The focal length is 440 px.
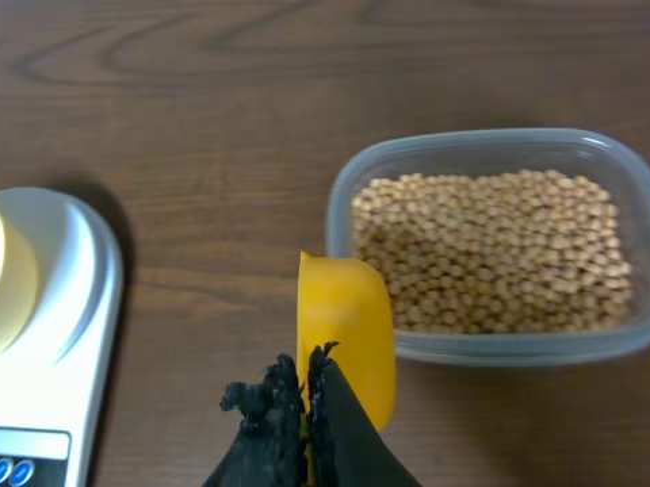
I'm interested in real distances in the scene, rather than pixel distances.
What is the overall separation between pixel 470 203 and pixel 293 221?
0.12 m

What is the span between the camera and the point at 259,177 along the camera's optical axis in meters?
0.33

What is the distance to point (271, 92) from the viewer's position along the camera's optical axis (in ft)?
1.18

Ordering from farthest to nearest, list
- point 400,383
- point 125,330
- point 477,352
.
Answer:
point 125,330 > point 400,383 > point 477,352

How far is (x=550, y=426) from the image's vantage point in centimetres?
25.2

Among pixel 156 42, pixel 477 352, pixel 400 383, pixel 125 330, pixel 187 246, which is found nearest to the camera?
pixel 477 352

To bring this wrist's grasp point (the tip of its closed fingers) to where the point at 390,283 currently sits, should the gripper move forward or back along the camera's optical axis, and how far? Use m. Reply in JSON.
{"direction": "forward", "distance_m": 0.131}

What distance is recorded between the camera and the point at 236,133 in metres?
0.35

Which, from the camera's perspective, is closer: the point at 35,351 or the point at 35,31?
the point at 35,351

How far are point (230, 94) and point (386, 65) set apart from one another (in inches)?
5.14

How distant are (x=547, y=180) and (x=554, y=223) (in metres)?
0.03

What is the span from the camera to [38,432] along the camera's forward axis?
24.6 centimetres

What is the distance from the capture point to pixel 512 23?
369 mm

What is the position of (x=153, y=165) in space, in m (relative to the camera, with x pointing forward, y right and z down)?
(0.339, -0.137, -0.062)

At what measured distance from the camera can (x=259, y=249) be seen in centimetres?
30.5

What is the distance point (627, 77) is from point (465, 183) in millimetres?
189

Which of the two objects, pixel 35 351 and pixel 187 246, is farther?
pixel 187 246

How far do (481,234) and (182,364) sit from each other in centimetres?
19.7

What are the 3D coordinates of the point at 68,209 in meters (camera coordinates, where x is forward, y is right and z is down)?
(0.283, -0.174, -0.023)

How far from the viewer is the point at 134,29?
402 mm

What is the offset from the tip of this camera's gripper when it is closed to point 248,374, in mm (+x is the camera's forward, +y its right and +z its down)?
(178, -41, 48)

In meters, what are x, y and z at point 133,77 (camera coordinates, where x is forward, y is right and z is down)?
(0.378, -0.172, -0.149)

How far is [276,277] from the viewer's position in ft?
0.97

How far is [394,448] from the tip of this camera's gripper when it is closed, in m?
0.18

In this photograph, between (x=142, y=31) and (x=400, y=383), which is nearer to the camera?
(x=400, y=383)

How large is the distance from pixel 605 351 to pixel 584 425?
0.259 ft

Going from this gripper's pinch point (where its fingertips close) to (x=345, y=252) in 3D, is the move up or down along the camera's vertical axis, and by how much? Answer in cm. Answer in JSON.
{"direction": "up", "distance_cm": 3.0}
